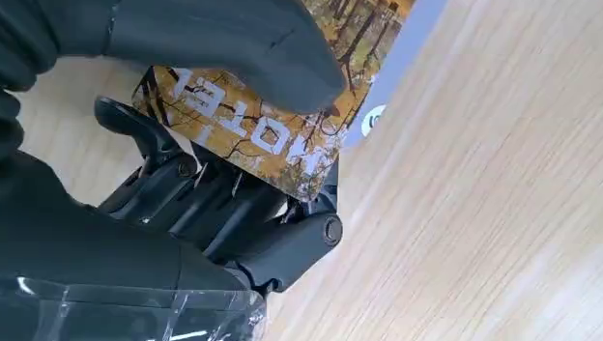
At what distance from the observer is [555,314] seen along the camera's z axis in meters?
0.265

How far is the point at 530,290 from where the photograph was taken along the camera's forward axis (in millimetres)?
252

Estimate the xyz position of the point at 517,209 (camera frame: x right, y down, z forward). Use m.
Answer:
(0.117, 0.021, 0.223)

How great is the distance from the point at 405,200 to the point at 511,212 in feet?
0.211

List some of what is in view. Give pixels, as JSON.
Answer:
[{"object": "card", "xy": [264, 139]}]

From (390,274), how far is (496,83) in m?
0.112

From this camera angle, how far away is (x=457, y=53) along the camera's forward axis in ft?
0.587

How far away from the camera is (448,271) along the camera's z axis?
0.234 meters

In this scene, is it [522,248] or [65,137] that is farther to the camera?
[522,248]

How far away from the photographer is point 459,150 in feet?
0.659

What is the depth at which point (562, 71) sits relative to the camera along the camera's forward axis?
192 mm

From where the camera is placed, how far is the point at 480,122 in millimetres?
197

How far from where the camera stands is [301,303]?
8.82 inches

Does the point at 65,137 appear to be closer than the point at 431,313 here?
Yes

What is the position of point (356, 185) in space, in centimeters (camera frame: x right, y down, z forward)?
(2.6, 0.7, 19.8)

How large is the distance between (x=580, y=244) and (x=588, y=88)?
0.098 meters

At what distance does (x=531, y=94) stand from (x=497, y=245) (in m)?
0.087
